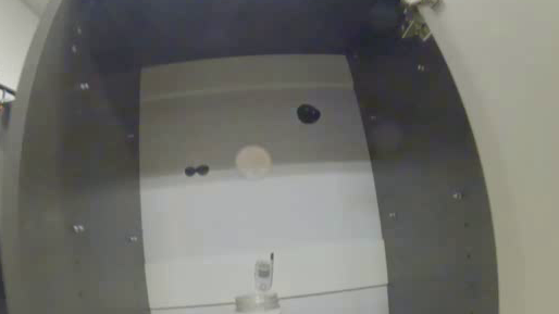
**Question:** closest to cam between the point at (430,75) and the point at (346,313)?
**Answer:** the point at (430,75)

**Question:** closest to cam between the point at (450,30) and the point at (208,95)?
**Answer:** the point at (450,30)

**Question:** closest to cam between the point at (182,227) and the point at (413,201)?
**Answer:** the point at (413,201)

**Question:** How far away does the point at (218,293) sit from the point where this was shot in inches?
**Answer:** 19.0 inches

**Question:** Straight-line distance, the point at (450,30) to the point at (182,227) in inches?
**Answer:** 18.5 inches

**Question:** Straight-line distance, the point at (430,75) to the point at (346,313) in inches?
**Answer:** 16.2 inches

